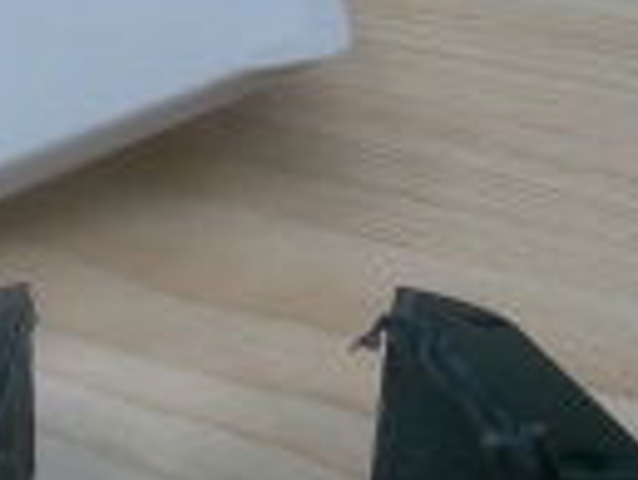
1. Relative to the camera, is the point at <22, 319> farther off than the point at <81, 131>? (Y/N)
N
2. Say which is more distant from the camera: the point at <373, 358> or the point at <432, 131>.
the point at <432, 131>
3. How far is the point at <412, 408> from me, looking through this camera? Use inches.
3.7 inches
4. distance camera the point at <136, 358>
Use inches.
5.7 inches
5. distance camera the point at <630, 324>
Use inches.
6.3 inches
